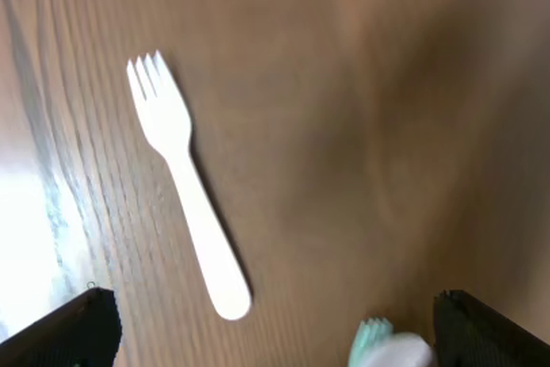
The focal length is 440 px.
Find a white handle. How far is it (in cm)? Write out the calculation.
Location: (218, 264)
Endpoints: (179, 157), (238, 317)
Size in the image = √((238 − 179)² + (317 − 157)²) = 171 px
True size ≈ 10.5 cm
Depth = focal length × true size / size in the image = 440 × 10.5 / 171 = 27.0 cm
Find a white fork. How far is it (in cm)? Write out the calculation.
Location: (161, 109)
Endpoints: (142, 57), (237, 318)
Size in the image = √((237 − 142)² + (318 − 57)²) = 278 px
True size ≈ 16.7 cm
Depth = focal length × true size / size in the image = 440 × 16.7 / 278 = 26.4 cm
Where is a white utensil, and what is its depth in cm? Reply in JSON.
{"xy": [396, 360], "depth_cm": 28.2}
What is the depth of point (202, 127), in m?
0.27
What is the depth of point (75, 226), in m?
0.25
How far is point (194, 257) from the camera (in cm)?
26.7
